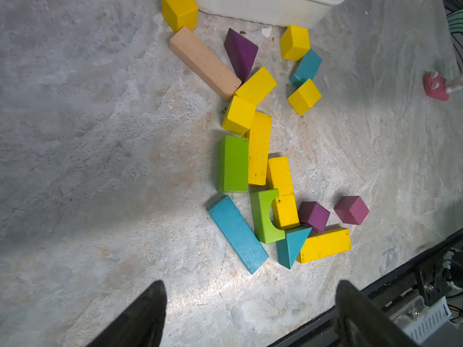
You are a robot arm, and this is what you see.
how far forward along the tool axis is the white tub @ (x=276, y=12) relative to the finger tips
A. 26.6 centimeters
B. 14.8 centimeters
A.
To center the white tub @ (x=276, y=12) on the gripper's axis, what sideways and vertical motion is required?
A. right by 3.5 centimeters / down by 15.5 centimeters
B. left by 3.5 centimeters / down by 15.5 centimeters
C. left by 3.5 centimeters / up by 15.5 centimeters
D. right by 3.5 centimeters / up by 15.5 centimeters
D.
